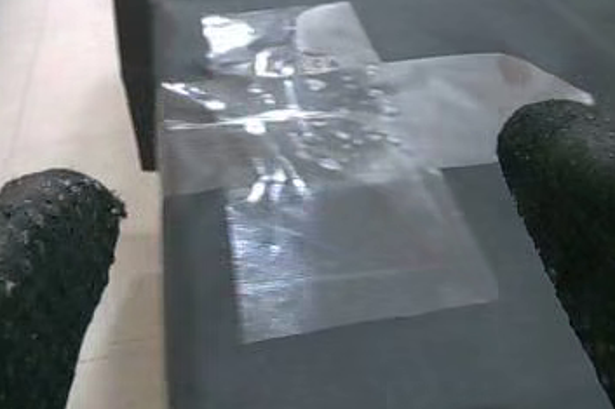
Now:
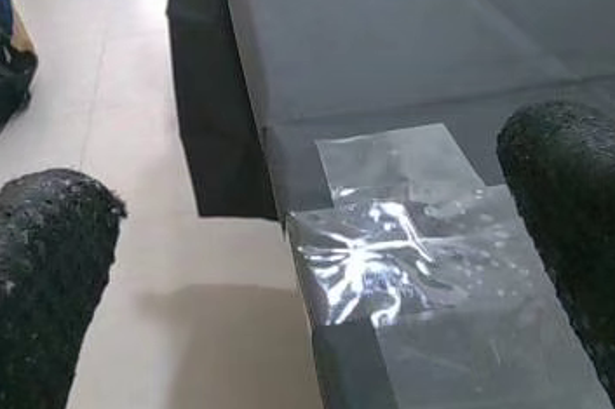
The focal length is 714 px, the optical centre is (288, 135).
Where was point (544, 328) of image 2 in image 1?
[416, 200]
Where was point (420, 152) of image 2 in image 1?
[318, 28]
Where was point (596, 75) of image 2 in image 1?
out of view
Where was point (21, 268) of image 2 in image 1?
on the gripper
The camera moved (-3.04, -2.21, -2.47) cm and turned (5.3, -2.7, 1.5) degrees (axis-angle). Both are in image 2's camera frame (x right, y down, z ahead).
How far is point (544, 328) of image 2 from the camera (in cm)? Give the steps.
In image 1: (416, 200)
Lens distortion: small
With the camera's turn undone = (416, 200) rotated by (-5.3, 2.7, -1.5) degrees = (456, 264)
Disparity in x = 456 - 544 = -88 px
Pixels from centre = 456 - 288 = 168 px
Depth = (focal length × move right - pixels from centre × move ahead) / disparity = (714 × (-3.04) - 168 × (-2.47)) / (-88) = (-2170.56 - (-414.96)) / (-88) = -1755.6 / (-88) = 19.9 cm
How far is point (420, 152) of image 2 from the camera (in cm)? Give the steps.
In image 1: (318, 28)
Lens distortion: small
With the camera's turn undone = (318, 28) rotated by (-5.3, 2.7, -1.5) degrees = (349, 93)
Disparity in x = 349 - 420 = -71 px
Pixels from centre = 349 - 288 = 61 px
Depth = (focal length × move right - pixels from centre × move ahead) / disparity = (714 × (-3.04) - 61 × (-2.47)) / (-71) = (-2170.56 - (-150.67)) / (-71) = -2019.89 / (-71) = 28.4 cm
